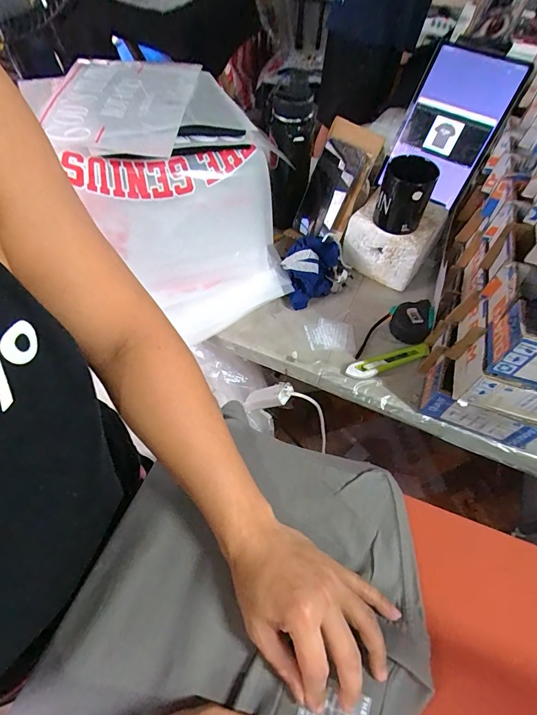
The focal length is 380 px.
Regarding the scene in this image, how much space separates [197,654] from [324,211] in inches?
42.90

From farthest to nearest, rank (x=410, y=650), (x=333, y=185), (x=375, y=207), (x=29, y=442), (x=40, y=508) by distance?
(x=333, y=185) > (x=375, y=207) > (x=410, y=650) > (x=40, y=508) > (x=29, y=442)

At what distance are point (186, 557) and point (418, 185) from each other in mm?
618

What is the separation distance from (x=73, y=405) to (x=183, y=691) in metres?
0.258

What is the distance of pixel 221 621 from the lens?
0.350 metres

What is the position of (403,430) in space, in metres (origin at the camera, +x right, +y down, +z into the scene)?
(0.535, 0.290, 1.511)

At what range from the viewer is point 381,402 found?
640mm

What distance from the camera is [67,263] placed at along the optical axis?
0.862 feet

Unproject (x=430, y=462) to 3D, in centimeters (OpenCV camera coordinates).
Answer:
(63.1, 40.9, 148.8)

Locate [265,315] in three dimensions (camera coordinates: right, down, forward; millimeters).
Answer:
(-5, -79, 727)

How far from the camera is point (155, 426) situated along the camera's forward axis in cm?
35.1

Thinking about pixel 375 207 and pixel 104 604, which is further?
pixel 375 207

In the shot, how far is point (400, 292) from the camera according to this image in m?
0.776

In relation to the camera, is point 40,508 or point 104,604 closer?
point 40,508

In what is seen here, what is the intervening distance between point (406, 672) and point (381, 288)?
62.4 cm

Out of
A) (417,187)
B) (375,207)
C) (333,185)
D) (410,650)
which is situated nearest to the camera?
(410,650)

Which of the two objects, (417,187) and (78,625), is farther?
(417,187)

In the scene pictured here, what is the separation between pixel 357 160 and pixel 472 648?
756 mm

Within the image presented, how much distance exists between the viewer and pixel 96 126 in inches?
20.71

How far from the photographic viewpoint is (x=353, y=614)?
32.2 centimetres

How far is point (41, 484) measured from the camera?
0.290m

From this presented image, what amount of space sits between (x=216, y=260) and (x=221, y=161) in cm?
17.4

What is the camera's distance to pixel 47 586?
0.344 meters
